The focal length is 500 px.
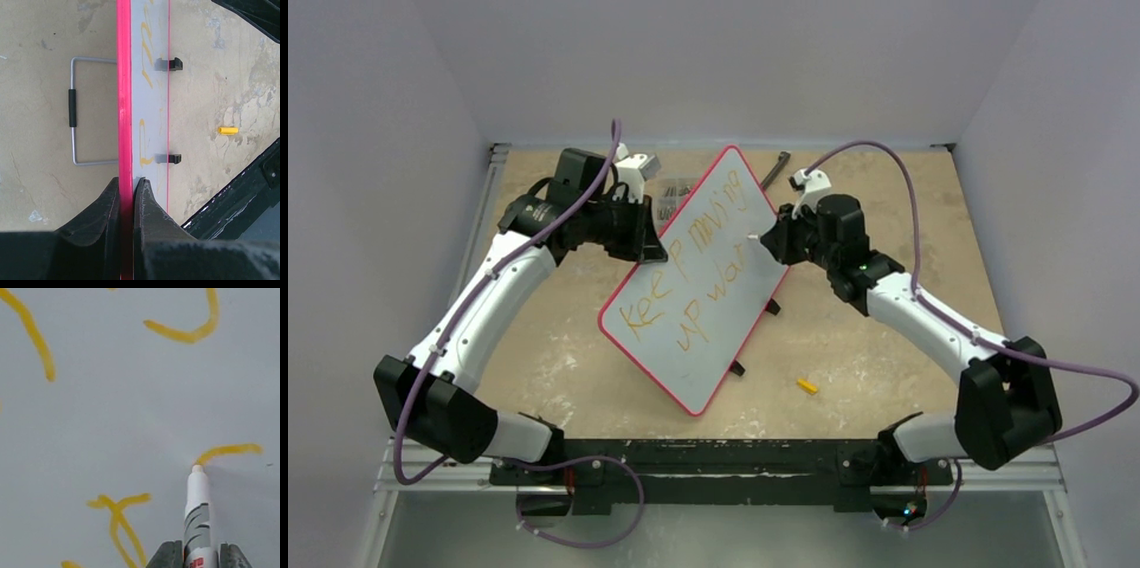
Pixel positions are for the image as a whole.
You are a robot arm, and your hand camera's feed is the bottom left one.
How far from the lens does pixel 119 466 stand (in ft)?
0.604

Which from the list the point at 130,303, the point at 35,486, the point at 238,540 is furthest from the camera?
the point at 238,540

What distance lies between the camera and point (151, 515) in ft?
0.640

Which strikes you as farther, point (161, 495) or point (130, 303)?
point (161, 495)

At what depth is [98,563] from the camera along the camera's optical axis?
0.663ft

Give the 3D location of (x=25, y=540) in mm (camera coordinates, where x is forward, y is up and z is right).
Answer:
(193, -43, -42)

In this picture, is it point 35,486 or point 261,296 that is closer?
point 261,296

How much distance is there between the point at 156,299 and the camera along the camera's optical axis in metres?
0.160

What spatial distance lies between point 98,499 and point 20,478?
0.029 meters

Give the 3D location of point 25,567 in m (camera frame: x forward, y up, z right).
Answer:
(0.198, -0.054, -0.043)

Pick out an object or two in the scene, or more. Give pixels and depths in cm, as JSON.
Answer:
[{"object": "short orange stroke", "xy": [227, 449], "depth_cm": 18.6}]

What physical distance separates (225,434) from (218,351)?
0.032 metres

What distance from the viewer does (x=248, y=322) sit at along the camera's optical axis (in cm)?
16.6

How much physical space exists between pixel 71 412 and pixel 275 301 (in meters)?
0.077

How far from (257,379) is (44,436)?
76 mm

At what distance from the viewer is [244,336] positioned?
168 millimetres

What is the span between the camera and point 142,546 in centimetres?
20.1

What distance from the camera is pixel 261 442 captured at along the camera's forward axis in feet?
0.609
